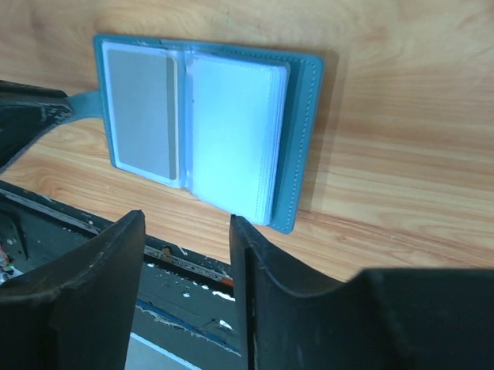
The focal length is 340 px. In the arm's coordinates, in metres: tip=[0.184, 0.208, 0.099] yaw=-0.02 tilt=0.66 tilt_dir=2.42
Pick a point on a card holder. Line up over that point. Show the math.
Card holder: pixel (210, 103)
Spot straight below the gripper: (245, 166)
Gap right in the image ≈ -0.024 m
Gap up in the image ≈ 0.034 m
Image right, in the arm's axes = (cos(yaw), sin(yaw)) = (cos(-0.02), sin(-0.02)) = (1.000, -0.020)
Image up, in the arm's axes = (-sin(yaw), cos(yaw)) = (0.020, 1.000)
Move = gap right * image right + gap up * image up = -0.024 * (1.000, -0.020) + 0.034 * (0.020, 1.000) = (-0.023, 0.034) m
Target = tip + move = (0.184, 0.208) + (-0.023, 0.034) = (0.161, 0.242) m
Distance to move = sqrt((-0.023)^2 + 0.034^2) = 0.041 m
Lined up already (within 0.02 m)? 0.041 >= 0.02, so no
